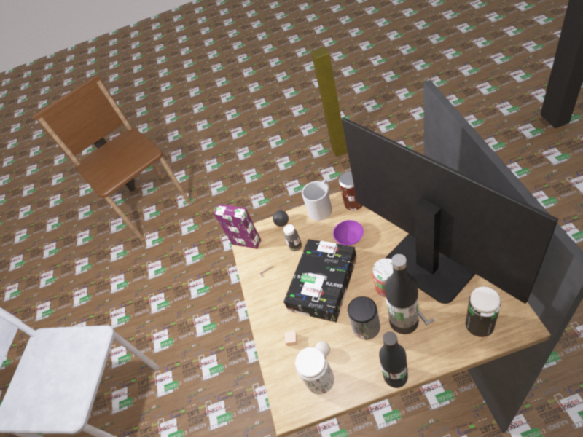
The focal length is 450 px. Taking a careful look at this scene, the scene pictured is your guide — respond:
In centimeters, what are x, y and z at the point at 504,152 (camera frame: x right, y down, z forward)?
(125.2, -38.7, 264.9)

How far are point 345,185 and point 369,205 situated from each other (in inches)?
4.17

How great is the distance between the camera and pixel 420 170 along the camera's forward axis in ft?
3.288

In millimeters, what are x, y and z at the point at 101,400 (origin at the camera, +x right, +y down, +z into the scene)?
(-958, 917, 2275)

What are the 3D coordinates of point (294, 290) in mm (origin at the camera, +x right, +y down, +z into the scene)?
(7, 201, 1247)

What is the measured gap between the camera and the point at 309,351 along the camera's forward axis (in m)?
1.057

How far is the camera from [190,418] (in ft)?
6.939

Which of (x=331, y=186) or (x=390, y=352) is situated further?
(x=331, y=186)

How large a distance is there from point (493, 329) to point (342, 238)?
0.490 m

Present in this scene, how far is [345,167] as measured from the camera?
9.418 ft

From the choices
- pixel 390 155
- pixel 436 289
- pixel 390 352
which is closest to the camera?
pixel 390 352

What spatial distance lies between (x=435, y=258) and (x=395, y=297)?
0.745ft

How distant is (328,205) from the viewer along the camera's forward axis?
142.1 cm

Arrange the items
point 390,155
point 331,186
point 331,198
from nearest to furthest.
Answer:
point 390,155 → point 331,198 → point 331,186

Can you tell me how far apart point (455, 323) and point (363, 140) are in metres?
0.520

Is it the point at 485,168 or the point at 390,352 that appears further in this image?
the point at 485,168

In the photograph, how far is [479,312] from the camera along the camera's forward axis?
3.361ft

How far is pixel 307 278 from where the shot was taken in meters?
1.262

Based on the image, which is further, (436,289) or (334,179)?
(334,179)

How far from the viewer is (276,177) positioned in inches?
116.36

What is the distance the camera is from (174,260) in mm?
2724

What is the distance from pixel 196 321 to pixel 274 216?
122.0cm

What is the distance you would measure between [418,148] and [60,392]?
7.543 feet
